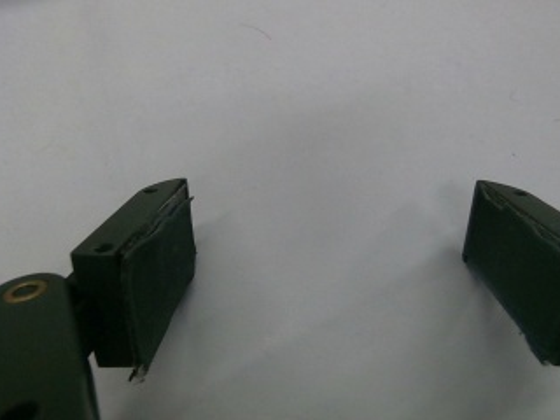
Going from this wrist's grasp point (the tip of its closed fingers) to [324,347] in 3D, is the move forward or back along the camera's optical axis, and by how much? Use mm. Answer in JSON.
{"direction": "back", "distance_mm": 19}

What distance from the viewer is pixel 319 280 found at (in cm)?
10.0

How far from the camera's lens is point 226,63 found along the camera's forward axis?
0.140 meters

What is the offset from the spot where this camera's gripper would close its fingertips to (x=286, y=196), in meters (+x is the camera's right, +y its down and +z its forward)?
(-0.016, -0.010, 0.001)

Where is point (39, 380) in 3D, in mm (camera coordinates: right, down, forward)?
(-29, 21, 48)

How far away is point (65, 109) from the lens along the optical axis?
131 mm

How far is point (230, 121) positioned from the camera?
0.127 m

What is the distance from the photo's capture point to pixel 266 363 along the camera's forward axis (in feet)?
0.299

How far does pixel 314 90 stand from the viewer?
13.3 cm

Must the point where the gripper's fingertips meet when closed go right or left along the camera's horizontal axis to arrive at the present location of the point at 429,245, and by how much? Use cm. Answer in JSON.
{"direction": "right", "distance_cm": 2.4}

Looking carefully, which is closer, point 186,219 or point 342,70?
point 186,219

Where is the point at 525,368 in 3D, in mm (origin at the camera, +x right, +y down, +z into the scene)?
(60, 39, 88)

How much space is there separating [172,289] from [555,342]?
0.247 ft

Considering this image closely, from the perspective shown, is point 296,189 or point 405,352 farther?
point 296,189

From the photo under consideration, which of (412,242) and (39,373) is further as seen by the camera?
(412,242)

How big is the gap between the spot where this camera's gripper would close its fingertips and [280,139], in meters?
0.036

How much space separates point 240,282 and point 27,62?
0.385ft

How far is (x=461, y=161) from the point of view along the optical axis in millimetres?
117

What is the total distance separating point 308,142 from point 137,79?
0.066 meters

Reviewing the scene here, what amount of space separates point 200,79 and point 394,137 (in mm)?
71

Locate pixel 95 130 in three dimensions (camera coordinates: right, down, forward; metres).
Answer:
(-0.060, -0.026, 0.127)

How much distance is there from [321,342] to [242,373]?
0.79 inches

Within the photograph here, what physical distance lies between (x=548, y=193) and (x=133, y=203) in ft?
0.384

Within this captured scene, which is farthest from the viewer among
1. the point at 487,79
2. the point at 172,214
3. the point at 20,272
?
the point at 487,79

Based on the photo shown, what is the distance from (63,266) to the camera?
10.4 cm

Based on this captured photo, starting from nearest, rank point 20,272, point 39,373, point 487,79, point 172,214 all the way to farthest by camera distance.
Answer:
point 39,373
point 172,214
point 20,272
point 487,79

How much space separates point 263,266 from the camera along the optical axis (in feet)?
0.337
